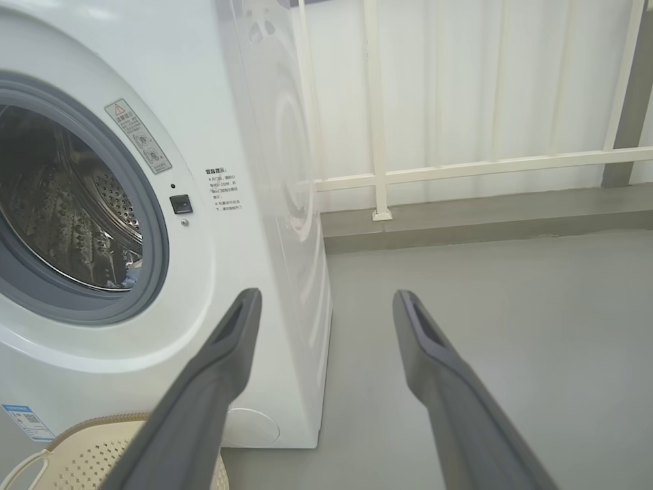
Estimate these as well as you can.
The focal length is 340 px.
Q: Which object has the greater depth, point (169, 283) or point (118, 26)?
A: point (169, 283)
Q: Is point (542, 188) nearer than 300cm to the camera or not?
A: yes
Q: Does point (308, 360) or point (397, 67) sit farther from the camera?
A: point (397, 67)
Q: Nearer to camera: point (473, 167), or point (383, 385)?
A: point (383, 385)
Q: What is the Euclidean distance between point (169, 283) and point (397, 67) in centimeters?
A: about 94.3cm
Q: Checking: how far is point (383, 385) from point (118, 26) in centimeters?
A: about 66.4cm
